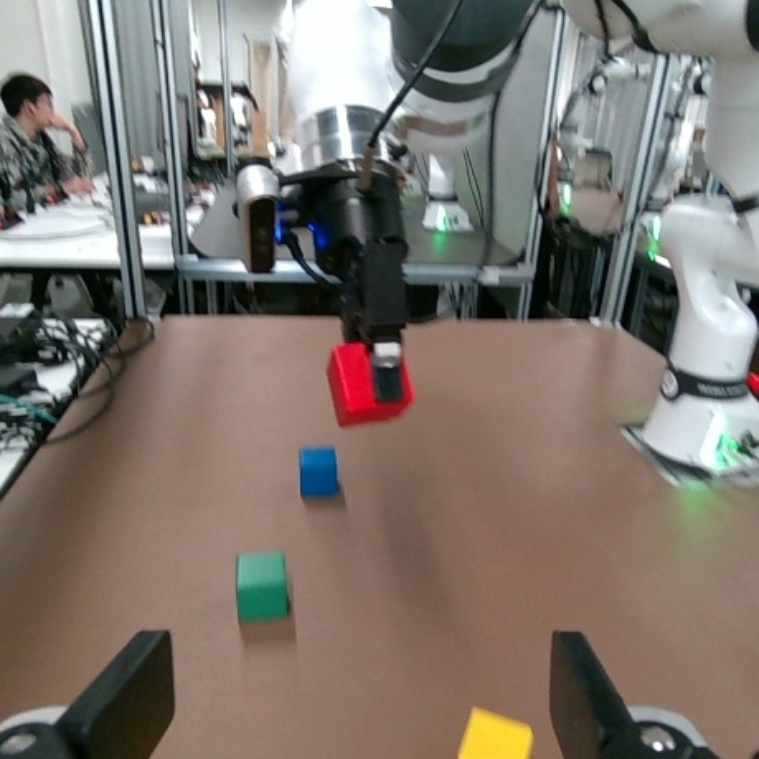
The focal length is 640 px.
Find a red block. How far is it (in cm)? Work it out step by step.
Pixel: (350, 370)
Edge pixels: (362, 344), (378, 421)
Apparent span = √((378 − 362)² + (421 − 344)²) = 79 px
True span ≈ 7.0 cm
Distance from the camera = focal length × true span / apparent span = 640 × 7.0 / 79 = 56.7 cm
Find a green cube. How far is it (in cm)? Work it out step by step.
Pixel: (261, 570)
Edge pixels: (259, 554), (264, 620)
Apparent span = √((264 − 259)² + (620 − 554)²) = 66 px
True span ≈ 6.8 cm
Distance from the camera = focal length × true span / apparent span = 640 × 6.8 / 66 = 65.9 cm
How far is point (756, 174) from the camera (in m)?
0.827
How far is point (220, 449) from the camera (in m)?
0.979
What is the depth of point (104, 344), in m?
1.331
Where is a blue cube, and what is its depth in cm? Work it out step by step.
Pixel: (320, 482)
Edge pixels: (320, 447), (320, 495)
Apparent span = 495 − 447 = 48 px
True span ≈ 6.6 cm
Distance from the camera = focal length × true span / apparent span = 640 × 6.6 / 48 = 88.0 cm
